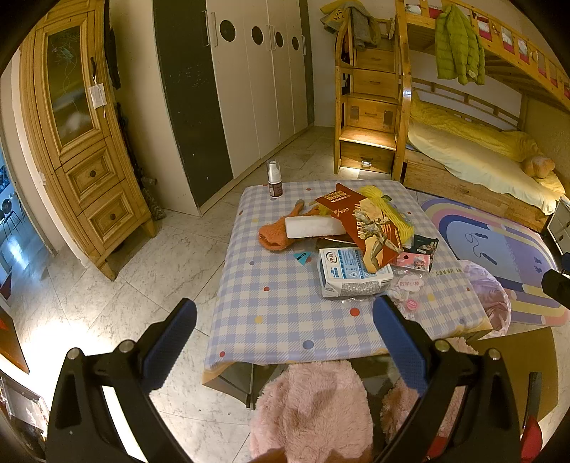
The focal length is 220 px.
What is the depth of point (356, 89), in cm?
159.1
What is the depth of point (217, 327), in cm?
30.6
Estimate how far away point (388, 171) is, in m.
1.461
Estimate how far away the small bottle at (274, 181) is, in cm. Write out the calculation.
Actual span: about 9.5 cm
Edges: (272, 160), (276, 198)
Span in pixels = sqrt((276 - 272)^2 + (198 - 160)^2) = 38 px
Distance = focal length * actual span / span in pixels = 220 * 9.5 / 38 = 55.0 cm
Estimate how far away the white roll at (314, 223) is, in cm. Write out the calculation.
Actual span: about 3.6 cm
Edges: (314, 215), (316, 237)
Span in pixels = sqrt((316 - 314)^2 + (237 - 215)^2) = 22 px
Distance = focal length * actual span / span in pixels = 220 * 3.6 / 22 = 36.0 cm
